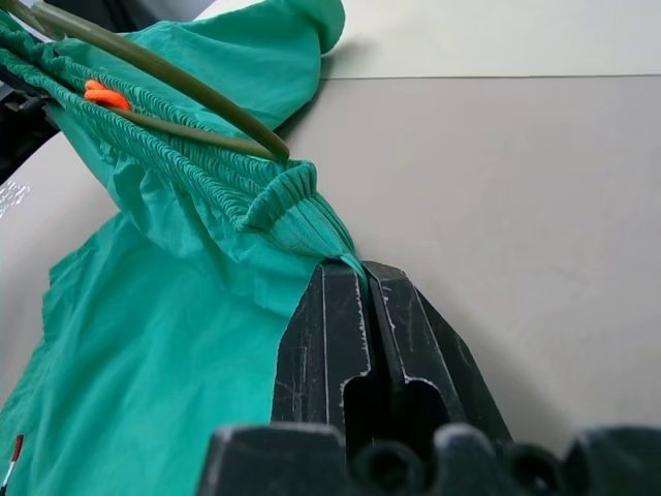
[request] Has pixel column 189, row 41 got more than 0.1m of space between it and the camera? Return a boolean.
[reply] true
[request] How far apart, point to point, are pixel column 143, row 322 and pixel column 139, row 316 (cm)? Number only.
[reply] 0.6
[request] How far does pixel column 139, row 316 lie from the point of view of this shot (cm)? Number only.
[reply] 22.5
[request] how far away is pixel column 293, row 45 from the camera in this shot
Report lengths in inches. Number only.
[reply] 11.5
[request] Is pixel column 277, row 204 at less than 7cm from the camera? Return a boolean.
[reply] false
